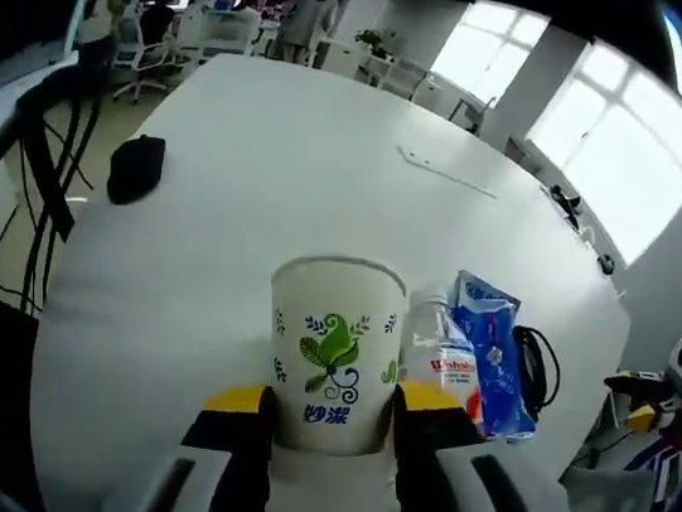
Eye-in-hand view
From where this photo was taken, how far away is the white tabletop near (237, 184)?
0.262 meters
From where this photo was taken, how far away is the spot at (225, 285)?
0.190 meters
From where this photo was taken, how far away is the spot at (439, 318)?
0.187 meters
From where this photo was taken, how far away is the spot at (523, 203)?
0.704 meters
